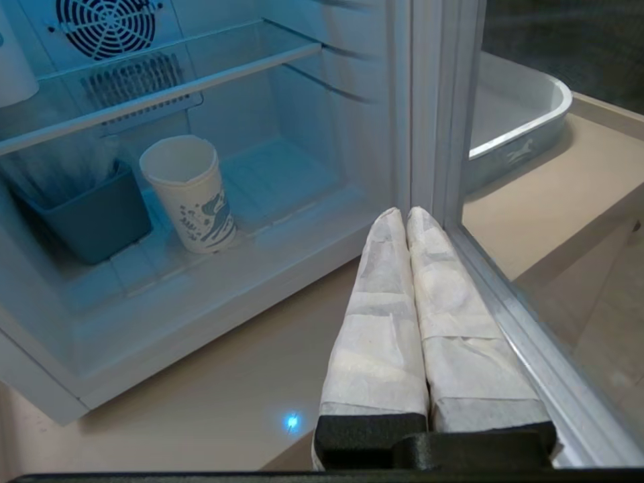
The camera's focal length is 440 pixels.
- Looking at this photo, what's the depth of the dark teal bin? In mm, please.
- 420 mm
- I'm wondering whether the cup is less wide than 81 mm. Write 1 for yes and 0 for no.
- 1
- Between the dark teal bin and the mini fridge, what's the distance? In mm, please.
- 129 mm
